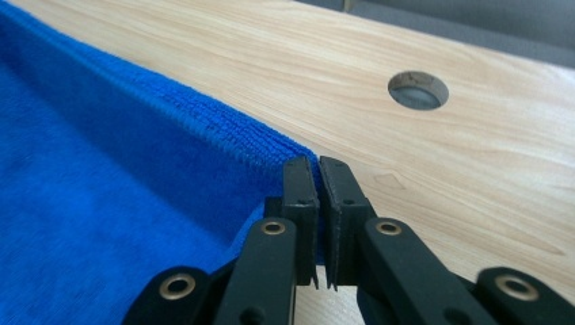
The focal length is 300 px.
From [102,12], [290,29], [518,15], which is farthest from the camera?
[518,15]

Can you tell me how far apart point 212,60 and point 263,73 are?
2.28 inches

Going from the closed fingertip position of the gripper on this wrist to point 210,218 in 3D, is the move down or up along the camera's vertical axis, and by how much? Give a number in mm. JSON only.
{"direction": "down", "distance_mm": 25}

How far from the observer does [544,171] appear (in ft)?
0.652

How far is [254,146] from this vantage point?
0.125 metres

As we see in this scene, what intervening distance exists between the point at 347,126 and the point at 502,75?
0.150 meters

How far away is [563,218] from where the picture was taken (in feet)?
0.588

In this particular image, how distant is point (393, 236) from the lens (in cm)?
6.7

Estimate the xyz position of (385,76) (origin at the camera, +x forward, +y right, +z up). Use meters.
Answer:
(0.262, 0.089, 0.078)

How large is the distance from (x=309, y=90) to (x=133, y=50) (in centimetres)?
19.7

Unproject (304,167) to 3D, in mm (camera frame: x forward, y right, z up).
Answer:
(101, 6, -1)

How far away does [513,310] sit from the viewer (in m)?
0.049

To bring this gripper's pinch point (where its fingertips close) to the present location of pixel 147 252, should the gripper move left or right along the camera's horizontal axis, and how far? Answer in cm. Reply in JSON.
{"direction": "left", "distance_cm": 9.4}

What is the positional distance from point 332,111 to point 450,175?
99 mm

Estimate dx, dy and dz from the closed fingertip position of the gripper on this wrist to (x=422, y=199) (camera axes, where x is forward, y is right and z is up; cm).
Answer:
(8.0, 8.0, -1.6)

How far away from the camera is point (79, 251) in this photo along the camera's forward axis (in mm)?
179

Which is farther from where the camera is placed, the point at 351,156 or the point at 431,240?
the point at 351,156

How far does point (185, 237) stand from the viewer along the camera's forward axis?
7.16 inches

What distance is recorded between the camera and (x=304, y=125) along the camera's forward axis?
0.235 metres

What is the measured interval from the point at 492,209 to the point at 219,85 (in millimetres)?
232

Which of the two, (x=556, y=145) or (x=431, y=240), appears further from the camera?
(x=556, y=145)

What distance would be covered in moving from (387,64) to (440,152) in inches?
4.12

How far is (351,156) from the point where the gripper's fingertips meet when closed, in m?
0.111

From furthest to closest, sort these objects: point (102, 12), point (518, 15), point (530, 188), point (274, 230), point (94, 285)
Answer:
point (518, 15) > point (102, 12) > point (530, 188) > point (94, 285) > point (274, 230)

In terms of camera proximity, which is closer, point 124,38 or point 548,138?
point 548,138

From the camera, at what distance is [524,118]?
0.225 meters

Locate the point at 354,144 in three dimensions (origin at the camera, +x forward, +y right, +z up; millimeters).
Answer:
(221, 51, 14)
